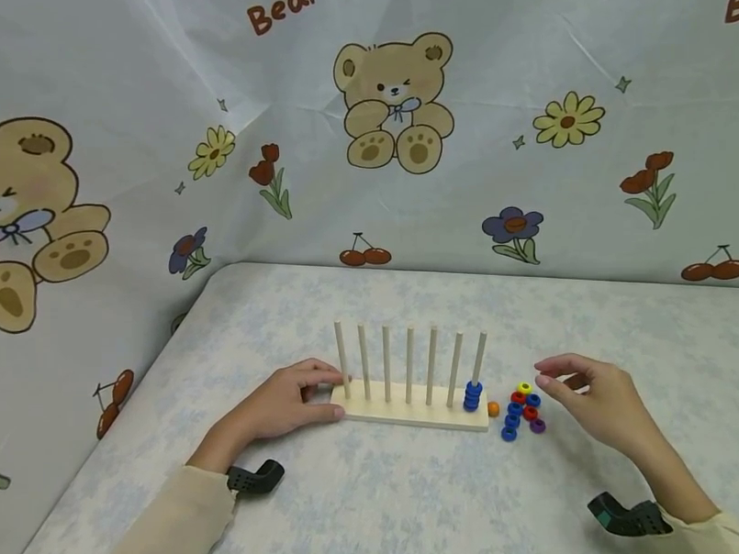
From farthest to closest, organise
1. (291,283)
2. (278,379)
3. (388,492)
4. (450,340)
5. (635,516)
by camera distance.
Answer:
(291,283), (450,340), (278,379), (388,492), (635,516)

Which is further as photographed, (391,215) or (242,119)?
(391,215)

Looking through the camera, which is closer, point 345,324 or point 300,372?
point 300,372

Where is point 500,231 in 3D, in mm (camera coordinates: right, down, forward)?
(223, -86, 718)

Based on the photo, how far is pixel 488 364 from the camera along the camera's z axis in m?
0.635

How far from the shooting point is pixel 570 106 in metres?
0.540

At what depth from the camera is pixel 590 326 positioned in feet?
2.230

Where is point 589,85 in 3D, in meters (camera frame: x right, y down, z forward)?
(0.278, -0.268, 0.518)

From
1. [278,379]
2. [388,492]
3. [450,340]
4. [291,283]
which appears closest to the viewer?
[388,492]

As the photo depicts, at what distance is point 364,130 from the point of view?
0.619 m

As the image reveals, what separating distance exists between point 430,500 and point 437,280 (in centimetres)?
40.1

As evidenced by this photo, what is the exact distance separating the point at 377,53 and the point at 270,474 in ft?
1.887

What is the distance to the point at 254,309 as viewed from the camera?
0.764m

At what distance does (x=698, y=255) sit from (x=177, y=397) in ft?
2.857

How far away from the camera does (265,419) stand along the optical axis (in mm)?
529

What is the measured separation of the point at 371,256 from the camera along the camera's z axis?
0.806 meters

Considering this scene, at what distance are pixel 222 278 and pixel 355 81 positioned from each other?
1.572 ft

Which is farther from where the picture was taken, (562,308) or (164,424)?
(562,308)

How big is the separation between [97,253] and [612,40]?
0.666 m

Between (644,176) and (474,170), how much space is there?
0.253m

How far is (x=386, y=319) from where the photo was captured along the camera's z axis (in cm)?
72.4

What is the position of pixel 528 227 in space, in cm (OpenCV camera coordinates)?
(26.6, -9.1, 70.5)

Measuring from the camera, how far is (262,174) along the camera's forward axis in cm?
73.2
